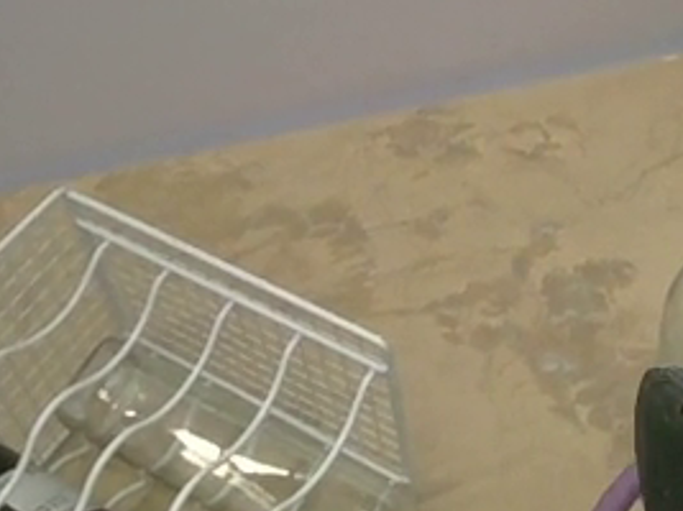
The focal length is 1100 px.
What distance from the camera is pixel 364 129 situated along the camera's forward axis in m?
0.785

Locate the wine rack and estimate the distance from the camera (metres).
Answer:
(154,374), 0.633 metres

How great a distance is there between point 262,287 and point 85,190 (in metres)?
0.314

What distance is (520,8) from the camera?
75.5 centimetres

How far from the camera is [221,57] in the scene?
74.5 cm

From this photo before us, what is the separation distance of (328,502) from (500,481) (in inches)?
3.62

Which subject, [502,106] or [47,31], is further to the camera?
[502,106]

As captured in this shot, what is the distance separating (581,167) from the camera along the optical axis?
0.737m

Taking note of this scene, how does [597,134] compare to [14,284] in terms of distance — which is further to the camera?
[597,134]

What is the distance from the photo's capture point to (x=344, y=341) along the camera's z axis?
0.500m

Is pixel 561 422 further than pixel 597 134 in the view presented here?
No

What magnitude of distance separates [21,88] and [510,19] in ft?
1.107

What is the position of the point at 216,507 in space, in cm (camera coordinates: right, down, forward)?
(-6.7, 13.4, 59.4)

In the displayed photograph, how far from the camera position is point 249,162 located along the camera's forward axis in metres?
0.777

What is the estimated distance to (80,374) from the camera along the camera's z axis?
0.641 metres

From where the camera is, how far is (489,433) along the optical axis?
24.12 inches

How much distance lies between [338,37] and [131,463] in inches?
12.48

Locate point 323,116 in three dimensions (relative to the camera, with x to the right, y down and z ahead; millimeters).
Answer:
(-13, -102, 798)
